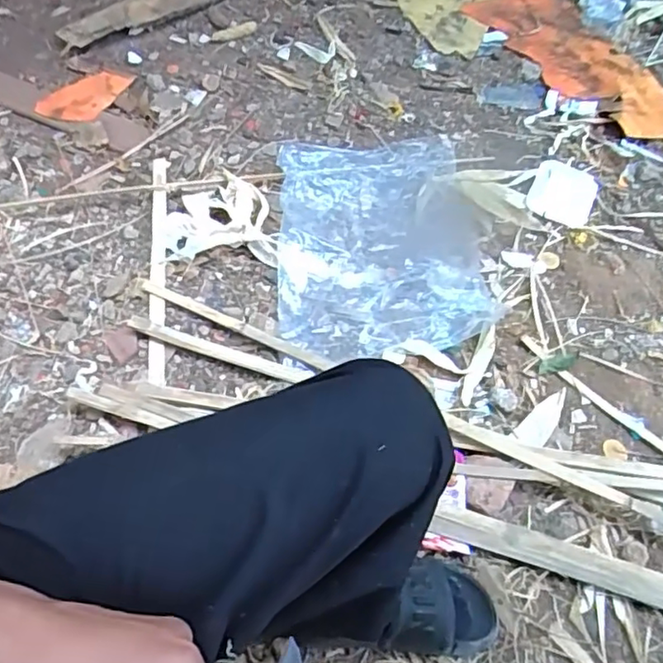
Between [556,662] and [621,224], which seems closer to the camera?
[556,662]

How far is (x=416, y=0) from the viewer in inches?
63.22

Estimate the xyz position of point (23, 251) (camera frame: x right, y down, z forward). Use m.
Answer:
(-0.545, -0.142, 1.072)

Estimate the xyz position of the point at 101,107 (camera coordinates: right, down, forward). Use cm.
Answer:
(-49.6, -48.2, 129.0)

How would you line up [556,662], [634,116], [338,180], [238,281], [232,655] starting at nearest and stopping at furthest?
[232,655], [556,662], [238,281], [338,180], [634,116]

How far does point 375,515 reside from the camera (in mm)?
365

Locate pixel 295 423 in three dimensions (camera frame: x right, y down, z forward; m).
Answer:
(-0.022, 0.056, 0.374)

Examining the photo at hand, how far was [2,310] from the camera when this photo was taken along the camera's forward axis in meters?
0.996

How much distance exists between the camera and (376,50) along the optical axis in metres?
1.437

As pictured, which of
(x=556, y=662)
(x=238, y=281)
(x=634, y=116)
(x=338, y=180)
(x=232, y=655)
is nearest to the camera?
(x=232, y=655)

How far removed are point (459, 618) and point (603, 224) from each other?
30.47 inches

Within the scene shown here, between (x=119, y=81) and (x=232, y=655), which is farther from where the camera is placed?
(x=119, y=81)

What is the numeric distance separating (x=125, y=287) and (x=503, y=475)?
674 mm

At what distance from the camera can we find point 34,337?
974mm

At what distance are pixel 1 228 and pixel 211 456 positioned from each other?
94.4 centimetres

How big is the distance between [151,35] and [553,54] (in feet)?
3.167

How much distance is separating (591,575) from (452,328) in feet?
1.268

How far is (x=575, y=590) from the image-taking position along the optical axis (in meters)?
0.781

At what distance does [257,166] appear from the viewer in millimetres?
1213

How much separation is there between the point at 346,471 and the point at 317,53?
4.277 ft

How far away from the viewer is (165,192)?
114.8 cm

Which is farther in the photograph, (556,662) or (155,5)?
(155,5)

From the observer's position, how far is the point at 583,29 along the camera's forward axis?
1438mm
